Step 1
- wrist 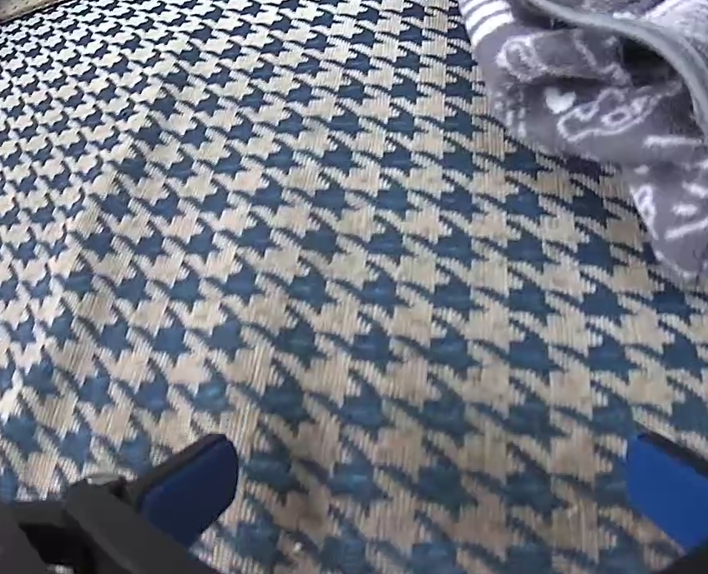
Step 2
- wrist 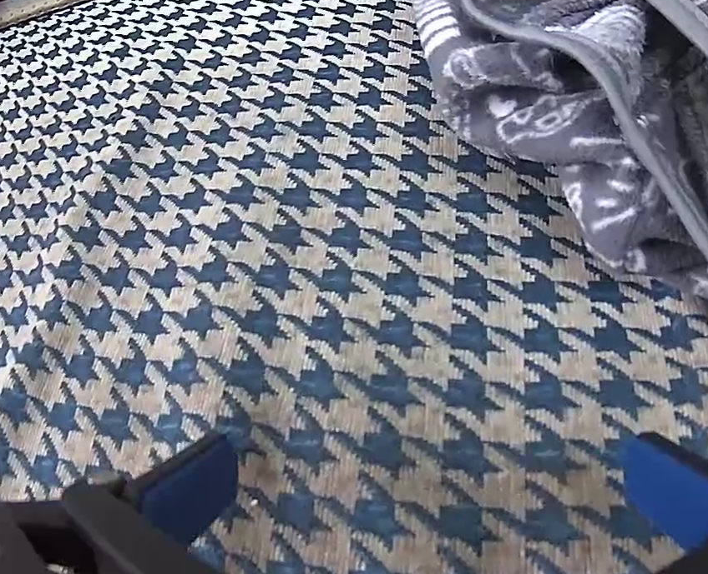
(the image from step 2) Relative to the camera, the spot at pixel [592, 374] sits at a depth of twenty centimetres.
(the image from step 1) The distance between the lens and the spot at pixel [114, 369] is twenty-two centimetres.
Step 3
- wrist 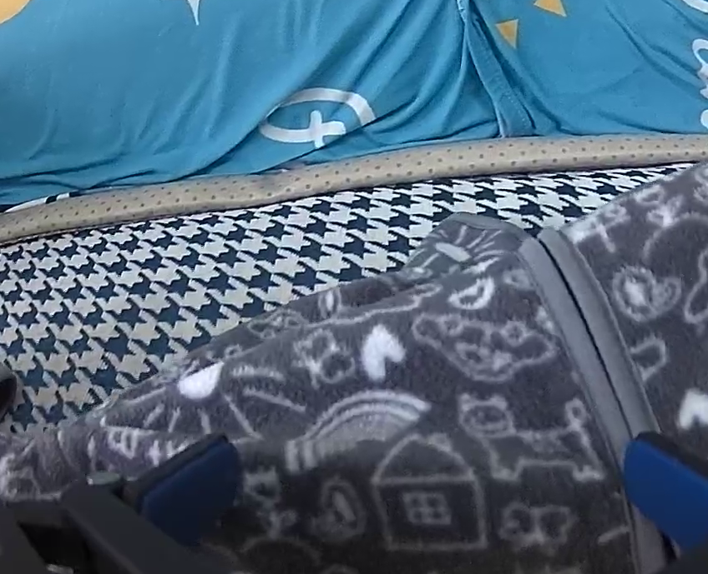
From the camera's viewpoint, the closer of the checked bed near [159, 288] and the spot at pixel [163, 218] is the checked bed near [159, 288].
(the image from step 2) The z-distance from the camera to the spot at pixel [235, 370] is twenty-two centimetres.
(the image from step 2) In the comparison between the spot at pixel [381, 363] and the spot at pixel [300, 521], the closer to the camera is the spot at pixel [300, 521].
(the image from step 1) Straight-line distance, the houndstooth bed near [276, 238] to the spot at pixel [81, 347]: nine centimetres.
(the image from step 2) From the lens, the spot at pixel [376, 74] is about thirty-one centimetres away.
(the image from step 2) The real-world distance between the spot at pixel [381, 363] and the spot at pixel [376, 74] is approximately seventeen centimetres.
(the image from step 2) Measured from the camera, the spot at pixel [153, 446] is twenty-one centimetres away.
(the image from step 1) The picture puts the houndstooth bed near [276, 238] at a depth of twenty-four centimetres.
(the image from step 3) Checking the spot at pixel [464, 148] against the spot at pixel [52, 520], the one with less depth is the spot at pixel [52, 520].
